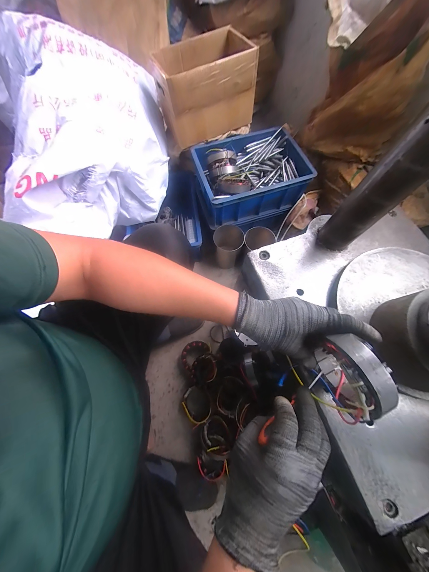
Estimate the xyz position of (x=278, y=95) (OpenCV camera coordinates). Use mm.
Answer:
(399, -1194, 1192)

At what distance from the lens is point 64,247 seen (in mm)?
240

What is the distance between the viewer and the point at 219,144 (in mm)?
771

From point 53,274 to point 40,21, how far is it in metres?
0.903

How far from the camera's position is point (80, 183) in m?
0.623

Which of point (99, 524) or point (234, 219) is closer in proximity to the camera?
point (99, 524)

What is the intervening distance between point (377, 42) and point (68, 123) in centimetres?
94.4

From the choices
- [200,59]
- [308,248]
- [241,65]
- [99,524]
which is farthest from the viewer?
[200,59]

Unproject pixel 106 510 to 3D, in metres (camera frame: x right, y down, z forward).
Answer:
(-0.139, 0.288, 0.245)

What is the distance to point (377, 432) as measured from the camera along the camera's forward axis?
295mm

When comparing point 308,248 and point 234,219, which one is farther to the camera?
point 234,219

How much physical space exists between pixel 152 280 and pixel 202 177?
24.03 inches

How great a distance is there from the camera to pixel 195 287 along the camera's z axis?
0.282m

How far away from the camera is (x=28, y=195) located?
0.496 metres

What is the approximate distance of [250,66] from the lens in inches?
24.52

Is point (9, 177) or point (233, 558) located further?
point (9, 177)

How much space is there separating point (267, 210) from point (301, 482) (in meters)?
0.809

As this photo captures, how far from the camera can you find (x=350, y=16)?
593 mm

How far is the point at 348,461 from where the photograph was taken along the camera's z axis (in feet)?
0.921

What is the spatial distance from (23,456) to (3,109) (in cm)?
165.6

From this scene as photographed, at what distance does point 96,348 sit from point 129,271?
0.171 m

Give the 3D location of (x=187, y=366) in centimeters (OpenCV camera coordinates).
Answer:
(-10.1, 30.2, 71.5)

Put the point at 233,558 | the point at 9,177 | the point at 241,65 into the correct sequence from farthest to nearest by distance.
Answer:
the point at 241,65 > the point at 9,177 > the point at 233,558
